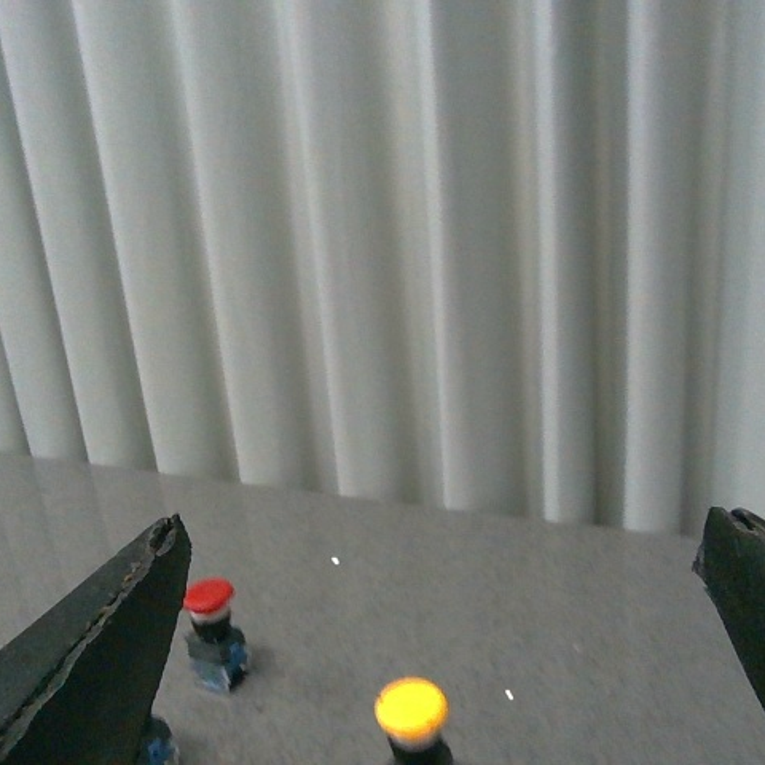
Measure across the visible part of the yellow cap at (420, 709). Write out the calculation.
Real size ≈ 3.8 cm
Opposite edges: (375, 709), (447, 709)
Apparent size = 447 - 375 = 72 px
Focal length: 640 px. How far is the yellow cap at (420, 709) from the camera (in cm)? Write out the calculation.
Depth = focal length × real size / apparent size = 640 × 3.8 / 72 = 33.8 cm
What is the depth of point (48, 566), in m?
0.668
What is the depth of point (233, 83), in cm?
68.2
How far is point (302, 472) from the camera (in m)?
0.819
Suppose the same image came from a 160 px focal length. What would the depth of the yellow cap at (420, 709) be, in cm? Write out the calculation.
Depth = focal length × real size / apparent size = 160 × 3.8 / 72 = 8.4 cm
